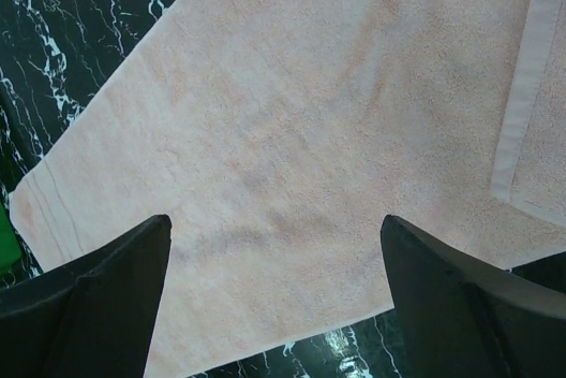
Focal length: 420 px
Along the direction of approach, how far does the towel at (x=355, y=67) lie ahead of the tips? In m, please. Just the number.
0.181

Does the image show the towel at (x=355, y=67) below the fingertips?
no

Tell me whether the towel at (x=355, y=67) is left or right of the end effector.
right

